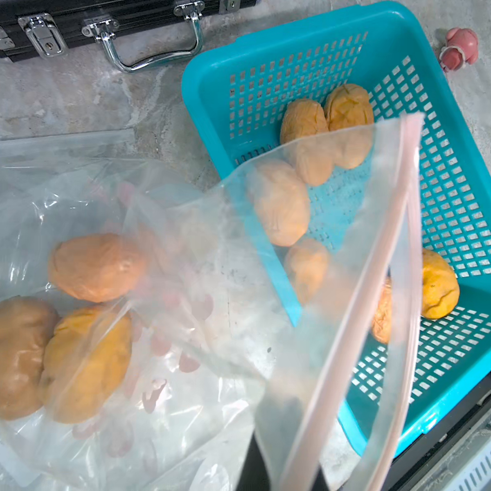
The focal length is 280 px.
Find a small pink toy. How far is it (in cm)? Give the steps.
Location: (461, 50)
Opposite edges: (441, 49), (478, 49)
Apparent size = 478 − 441 = 37 px
Real size ≈ 5.5 cm
Depth = focal length × real size / apparent size = 280 × 5.5 / 37 = 41.6 cm
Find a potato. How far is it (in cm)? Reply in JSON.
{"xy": [22, 319], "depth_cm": 23.2}
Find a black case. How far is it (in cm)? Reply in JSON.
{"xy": [137, 16], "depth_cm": 28.9}
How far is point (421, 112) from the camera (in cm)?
31.3
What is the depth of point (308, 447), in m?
0.07
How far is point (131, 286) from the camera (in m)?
0.27
